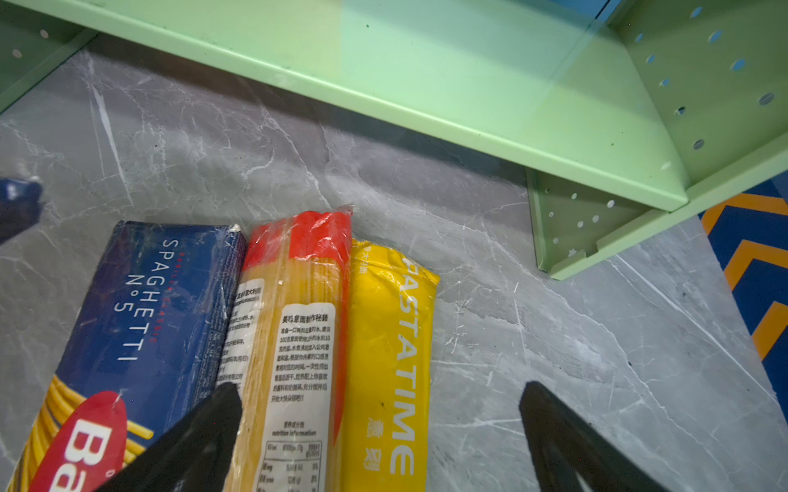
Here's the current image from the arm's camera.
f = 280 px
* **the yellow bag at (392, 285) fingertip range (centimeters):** 11
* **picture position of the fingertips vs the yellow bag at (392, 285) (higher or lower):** lower
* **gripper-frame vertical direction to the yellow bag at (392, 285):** down
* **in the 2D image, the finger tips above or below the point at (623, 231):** below
